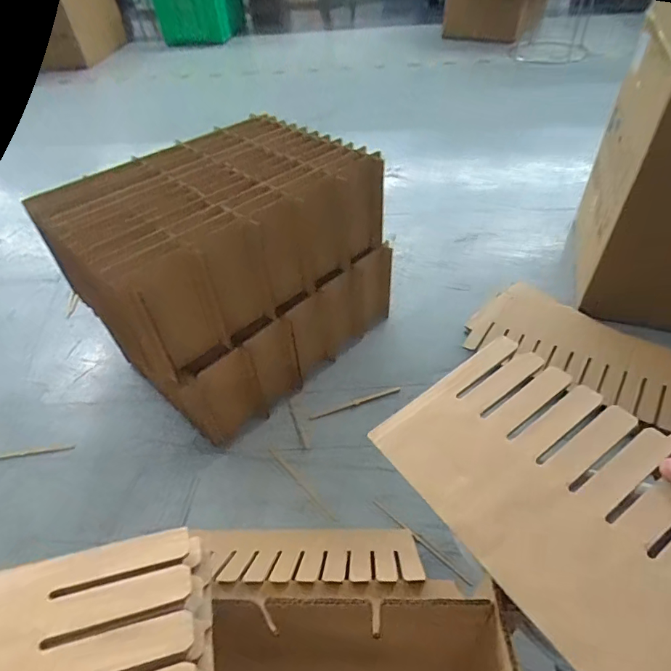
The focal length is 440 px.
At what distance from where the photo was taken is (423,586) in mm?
466

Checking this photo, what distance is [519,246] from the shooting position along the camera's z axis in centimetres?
111.9

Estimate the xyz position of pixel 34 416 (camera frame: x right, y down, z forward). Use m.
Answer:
(-0.568, 0.153, 0.838)

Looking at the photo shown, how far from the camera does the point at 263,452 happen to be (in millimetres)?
747

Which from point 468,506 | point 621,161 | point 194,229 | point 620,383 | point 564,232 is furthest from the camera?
point 564,232

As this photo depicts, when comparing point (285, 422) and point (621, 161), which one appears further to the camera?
point (621, 161)

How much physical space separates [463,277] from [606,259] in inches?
12.37

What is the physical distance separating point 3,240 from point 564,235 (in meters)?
1.584

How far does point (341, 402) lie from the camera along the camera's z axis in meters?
0.814

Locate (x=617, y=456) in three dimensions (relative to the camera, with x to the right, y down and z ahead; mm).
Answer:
(217, 93, 340)

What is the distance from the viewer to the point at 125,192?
26.44 inches

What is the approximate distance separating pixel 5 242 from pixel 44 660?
1.409 metres

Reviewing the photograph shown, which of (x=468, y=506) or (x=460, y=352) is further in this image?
(x=460, y=352)

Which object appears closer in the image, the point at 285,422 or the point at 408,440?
the point at 408,440

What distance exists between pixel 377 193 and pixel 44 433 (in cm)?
73.9

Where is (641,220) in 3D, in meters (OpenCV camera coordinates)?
(0.510, -0.191, 0.738)

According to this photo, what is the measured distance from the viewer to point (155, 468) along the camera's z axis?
741 mm

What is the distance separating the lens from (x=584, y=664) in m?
0.261

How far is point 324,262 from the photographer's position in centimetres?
76.9

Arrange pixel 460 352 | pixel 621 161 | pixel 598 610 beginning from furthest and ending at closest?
pixel 621 161, pixel 460 352, pixel 598 610

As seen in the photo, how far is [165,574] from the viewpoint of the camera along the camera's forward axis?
306 mm

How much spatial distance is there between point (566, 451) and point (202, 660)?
11.87 inches

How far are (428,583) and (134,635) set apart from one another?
1.010 ft
